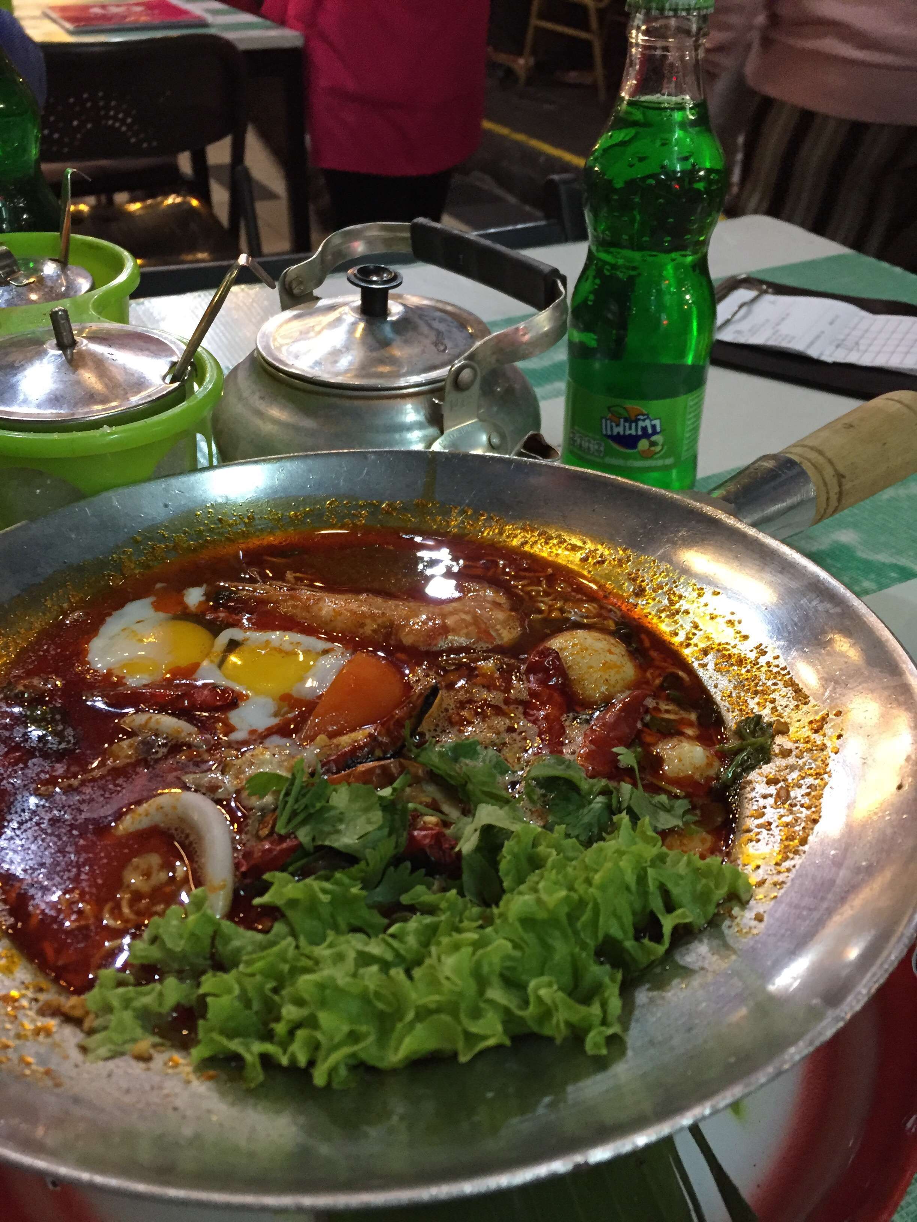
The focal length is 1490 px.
> Where along the depth axis is the squid ring @ (193,837), counting from the camera? In cm, please.
41.1 cm
> Say whether the cilantro sprig @ (599,798) sits closer to the lens than the aluminum kettle @ (392,352) does.
yes
> Estimate the distance between the camera and the fried egg @ (269,672). In cm, please.
47.9 cm
> Find the distance between the squid ring @ (193,837) and the fried egg @ (269,672). In cm, please.
8.1 cm
> What's the z-distance of the surface at (825,612) from the camera? In cm, please.
46.3 cm
> hey which is further back, the surface at (576,968) or the surface at (202,596)
the surface at (202,596)
> Which is the more distant of the surface at (353,903) and the prawn @ (377,614)?
the prawn @ (377,614)
> Estimate the distance that separates the cilantro sprig @ (599,798) and the prawn @ (377,614). In cm, please.
12.2 cm
